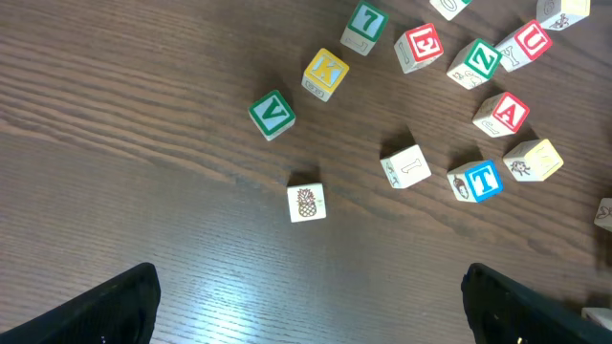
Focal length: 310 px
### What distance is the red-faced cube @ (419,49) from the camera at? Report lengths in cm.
approx. 27.9 cm

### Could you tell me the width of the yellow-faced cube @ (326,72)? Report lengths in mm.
approx. 30 mm

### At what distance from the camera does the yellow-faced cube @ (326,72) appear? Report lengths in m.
approx. 0.269 m

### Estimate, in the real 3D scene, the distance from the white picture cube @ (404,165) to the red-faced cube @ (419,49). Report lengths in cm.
approx. 10.6 cm

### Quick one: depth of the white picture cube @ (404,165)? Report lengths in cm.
approx. 27.3 cm

